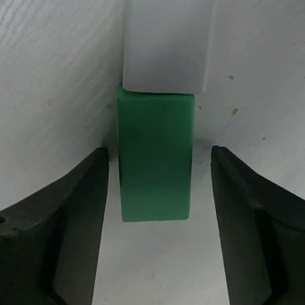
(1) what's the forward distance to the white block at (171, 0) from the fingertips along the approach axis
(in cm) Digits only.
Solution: 2.5
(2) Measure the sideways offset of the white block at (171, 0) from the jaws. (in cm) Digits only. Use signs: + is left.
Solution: -0.3
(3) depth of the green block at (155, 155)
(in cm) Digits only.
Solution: 13.9
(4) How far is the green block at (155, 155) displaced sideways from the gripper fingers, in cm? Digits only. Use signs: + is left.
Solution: +0.2
